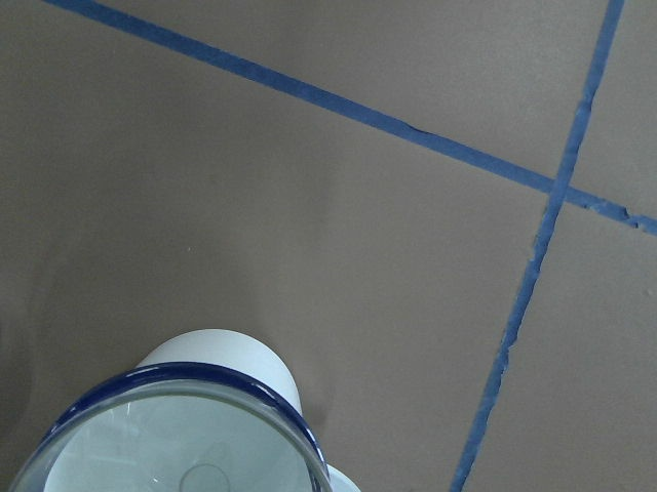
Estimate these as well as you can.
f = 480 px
Q1. How far away from the viewer does the spot at (x=542, y=219) sit?
A. 0.29 m B. 0.14 m
A1. A

Q2. The spot at (x=340, y=245) is how far from the spot at (x=543, y=73)?
A. 0.16 m B. 0.31 m
A2. A

Q3. What's the camera's distance to the spot at (x=220, y=45)?
A. 0.12 m B. 0.03 m C. 0.06 m D. 0.27 m
A3. D

Q4. Measure how far the spot at (x=445, y=373) and the spot at (x=220, y=45) are from each other.
A. 0.23 m B. 0.39 m
A4. A

Q5. Estimate the distance from the camera to the spot at (x=243, y=16).
A. 0.05 m B. 0.15 m C. 0.27 m D. 0.09 m
A5. C

Q6. Please report the distance between the lens and the spot at (x=188, y=292).
A. 0.27 m B. 0.19 m
A6. A

Q7. What's the camera depth reading for the spot at (x=340, y=245)?
A. 0.41 m B. 0.61 m C. 0.28 m
A7. C

